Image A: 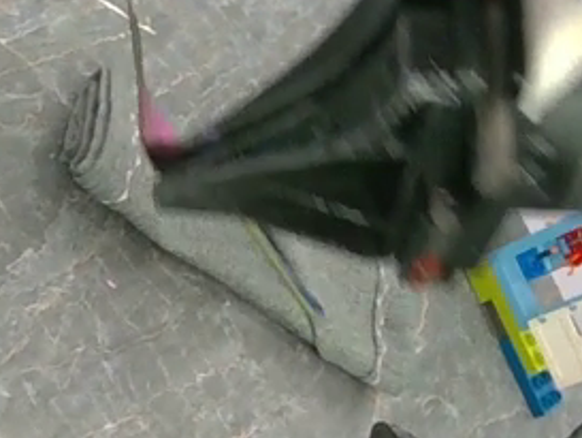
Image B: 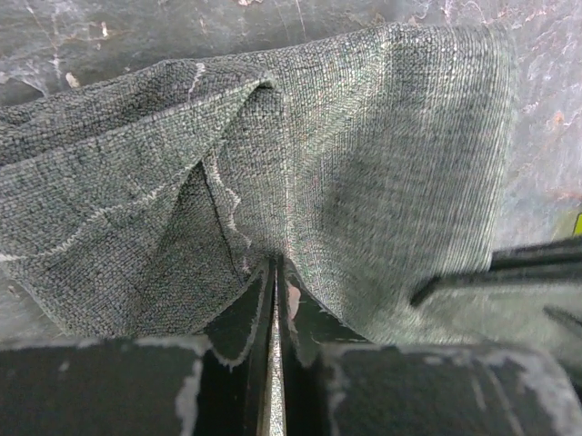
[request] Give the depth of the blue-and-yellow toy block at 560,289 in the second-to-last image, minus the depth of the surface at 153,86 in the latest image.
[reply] 593 mm
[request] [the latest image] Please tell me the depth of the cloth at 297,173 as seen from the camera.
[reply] 146 mm
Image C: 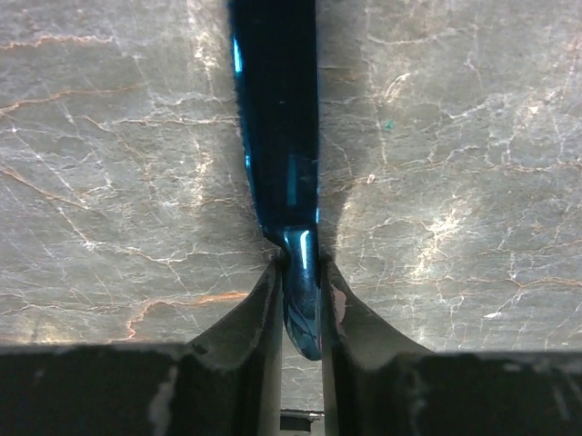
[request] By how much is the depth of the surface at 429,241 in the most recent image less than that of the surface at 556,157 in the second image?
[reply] 208 mm
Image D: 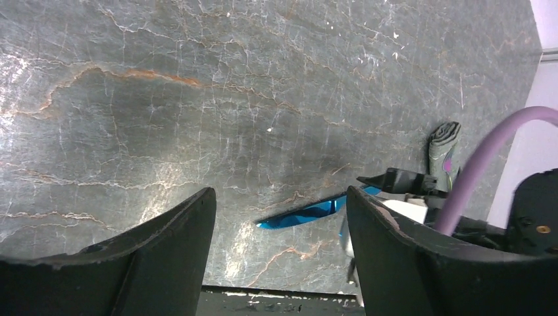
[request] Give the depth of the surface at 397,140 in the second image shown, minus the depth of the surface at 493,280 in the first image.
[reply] -581 mm
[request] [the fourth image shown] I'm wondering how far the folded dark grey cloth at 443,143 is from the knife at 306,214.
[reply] 270 mm
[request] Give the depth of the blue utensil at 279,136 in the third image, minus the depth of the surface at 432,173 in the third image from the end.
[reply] -29 mm
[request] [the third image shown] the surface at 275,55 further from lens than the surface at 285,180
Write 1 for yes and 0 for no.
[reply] 0
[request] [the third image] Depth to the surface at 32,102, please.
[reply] 97 mm
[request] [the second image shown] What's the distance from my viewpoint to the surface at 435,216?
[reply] 127 mm
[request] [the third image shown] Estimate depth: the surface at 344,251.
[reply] 140 mm
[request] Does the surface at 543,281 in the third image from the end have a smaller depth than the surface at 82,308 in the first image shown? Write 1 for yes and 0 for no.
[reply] 1
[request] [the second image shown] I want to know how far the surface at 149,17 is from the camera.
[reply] 108 mm
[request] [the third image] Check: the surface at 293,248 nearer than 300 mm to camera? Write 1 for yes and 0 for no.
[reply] 1
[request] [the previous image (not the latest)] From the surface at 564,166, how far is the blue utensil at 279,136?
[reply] 81 mm
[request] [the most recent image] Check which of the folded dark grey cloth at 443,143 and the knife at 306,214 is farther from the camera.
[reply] the folded dark grey cloth
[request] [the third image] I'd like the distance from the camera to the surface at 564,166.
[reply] 108 mm
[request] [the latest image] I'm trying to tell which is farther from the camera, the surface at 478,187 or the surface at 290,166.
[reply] the surface at 478,187
